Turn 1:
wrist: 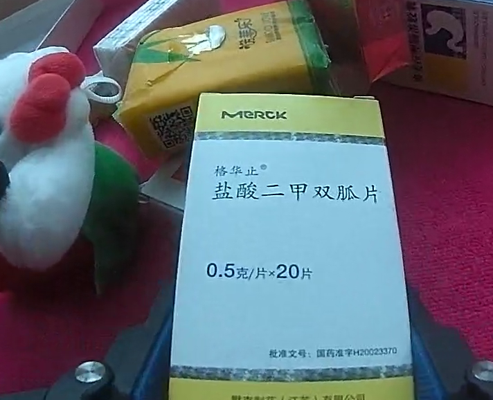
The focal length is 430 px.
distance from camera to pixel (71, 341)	16 cm.
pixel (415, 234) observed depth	14 cm.
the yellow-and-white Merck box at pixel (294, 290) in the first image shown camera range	10 cm.
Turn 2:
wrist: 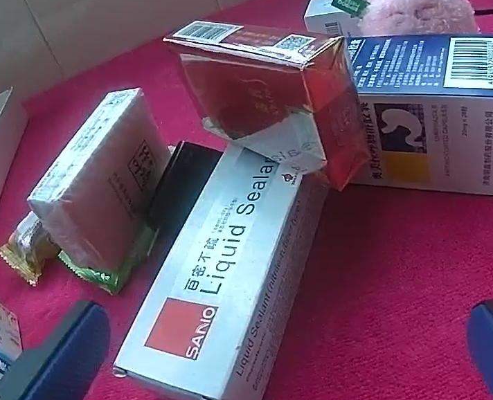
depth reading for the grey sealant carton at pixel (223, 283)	14 cm.
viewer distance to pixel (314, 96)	13 cm.
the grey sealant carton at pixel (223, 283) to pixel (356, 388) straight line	6 cm.
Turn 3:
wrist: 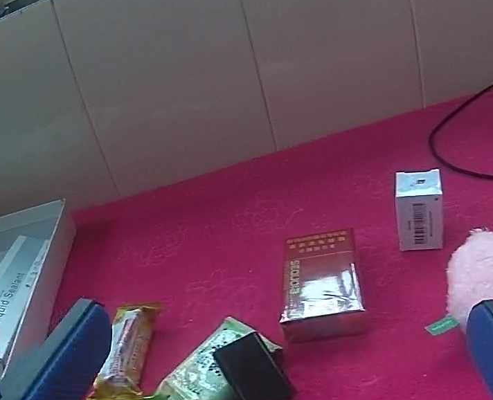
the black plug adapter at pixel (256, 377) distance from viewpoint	22 cm.
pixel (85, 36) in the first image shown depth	39 cm.
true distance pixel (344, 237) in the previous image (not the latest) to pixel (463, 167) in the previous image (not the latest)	6 cm.
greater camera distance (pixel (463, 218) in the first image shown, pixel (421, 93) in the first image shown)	Pixel (421, 93) in the first image shown.
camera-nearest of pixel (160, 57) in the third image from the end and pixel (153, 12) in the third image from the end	Pixel (160, 57) in the third image from the end.
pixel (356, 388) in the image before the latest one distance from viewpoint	13 cm.
